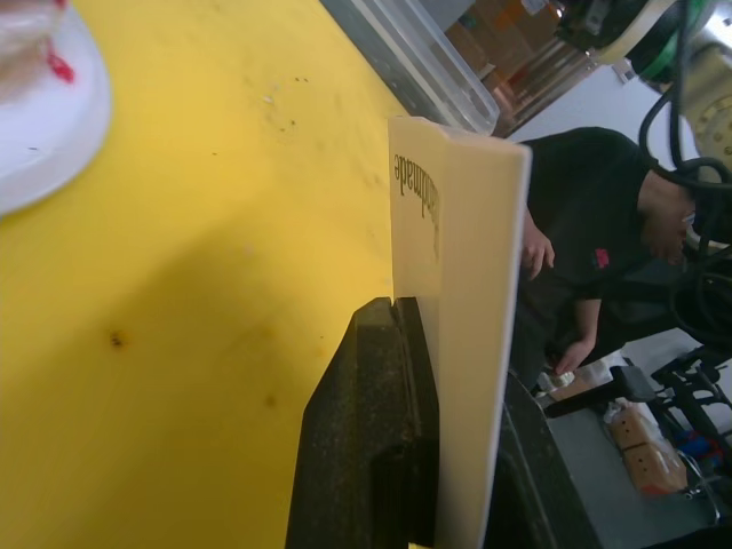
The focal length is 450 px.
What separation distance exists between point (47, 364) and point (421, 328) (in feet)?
0.252

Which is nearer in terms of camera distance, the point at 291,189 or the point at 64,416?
the point at 64,416

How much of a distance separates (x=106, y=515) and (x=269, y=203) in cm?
11.4

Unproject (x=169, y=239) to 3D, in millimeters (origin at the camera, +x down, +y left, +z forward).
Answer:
(-10, 56, 128)

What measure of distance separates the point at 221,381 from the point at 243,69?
0.512ft

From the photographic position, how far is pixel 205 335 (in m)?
0.120

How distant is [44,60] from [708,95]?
0.348 metres

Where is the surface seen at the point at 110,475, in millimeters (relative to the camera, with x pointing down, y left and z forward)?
(40, 51, 89)

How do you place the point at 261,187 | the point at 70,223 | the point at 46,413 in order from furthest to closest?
the point at 261,187
the point at 70,223
the point at 46,413

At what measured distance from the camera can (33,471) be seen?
0.266 ft

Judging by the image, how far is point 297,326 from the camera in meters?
0.148

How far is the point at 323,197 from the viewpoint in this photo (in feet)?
0.669

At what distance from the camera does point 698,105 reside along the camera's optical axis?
288 mm

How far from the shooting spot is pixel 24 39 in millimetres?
101

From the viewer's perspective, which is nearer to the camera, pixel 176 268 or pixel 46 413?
pixel 46 413

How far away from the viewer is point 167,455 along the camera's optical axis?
9.8 cm

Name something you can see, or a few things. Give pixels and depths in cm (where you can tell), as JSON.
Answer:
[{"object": "matchbox", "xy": [463, 308]}, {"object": "cake plate", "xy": [45, 114], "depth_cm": 11.0}]

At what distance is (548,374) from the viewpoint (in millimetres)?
1202
